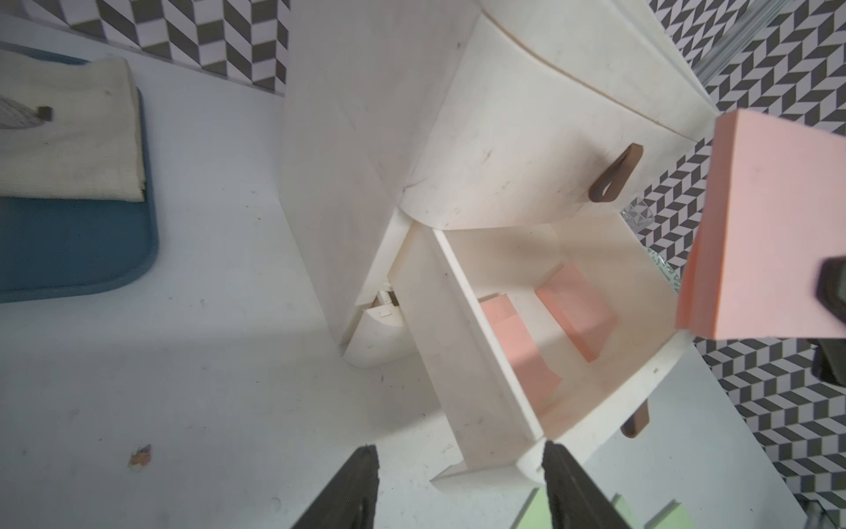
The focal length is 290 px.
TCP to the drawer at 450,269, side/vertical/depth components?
The move is 0.2 cm to the right, 2.8 cm up and 6.8 cm forward.
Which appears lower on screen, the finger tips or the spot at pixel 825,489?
In the frame, the spot at pixel 825,489 appears lower than the finger tips.
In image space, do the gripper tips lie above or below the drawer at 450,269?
In the image, the gripper tips are below the drawer at 450,269.
